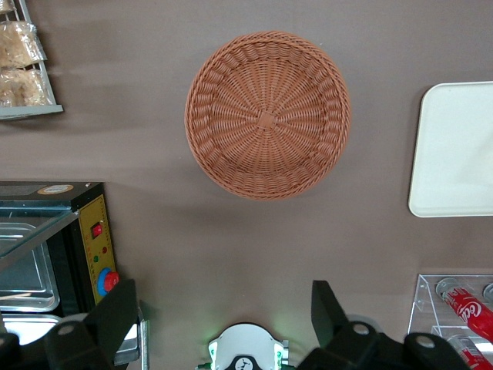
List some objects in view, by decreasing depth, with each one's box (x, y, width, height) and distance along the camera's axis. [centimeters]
1. clear plastic bin: [408, 274, 85, 88], 70.6 cm
2. white rectangular tray: [409, 82, 84, 135], 59.9 cm
3. metal baking tray: [0, 222, 59, 90], 58.9 cm
4. red Coca-Cola bottle: [436, 278, 57, 64], 58.8 cm
5. round wicker basket: [185, 32, 165, 168], 56.8 cm
6. black toaster oven: [0, 182, 119, 136], 55.3 cm

